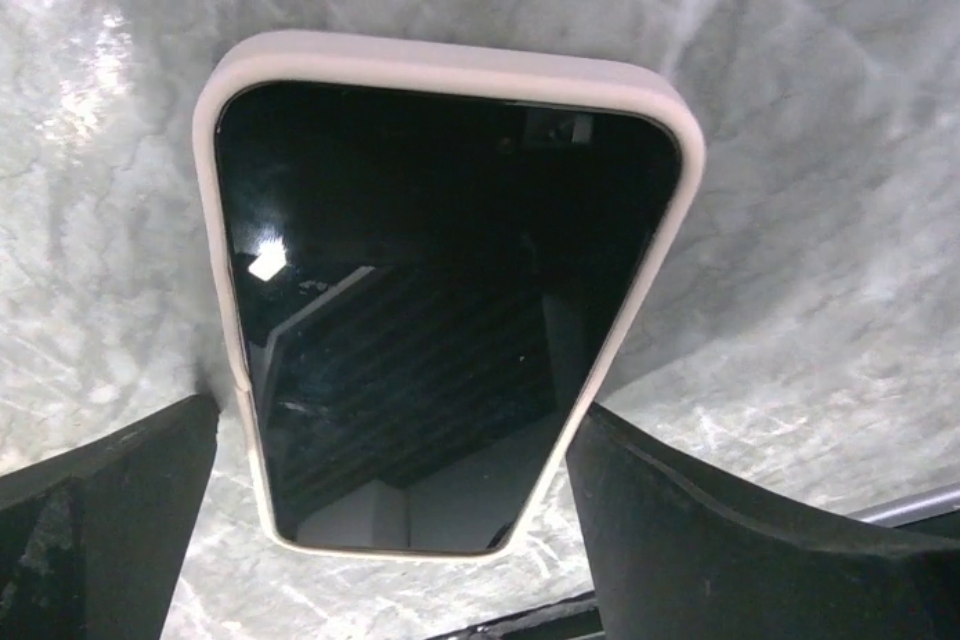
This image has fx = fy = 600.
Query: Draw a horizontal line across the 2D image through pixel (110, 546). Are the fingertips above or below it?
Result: above
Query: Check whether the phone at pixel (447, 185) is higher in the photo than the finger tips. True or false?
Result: true
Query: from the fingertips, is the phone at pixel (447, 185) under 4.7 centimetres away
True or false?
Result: false
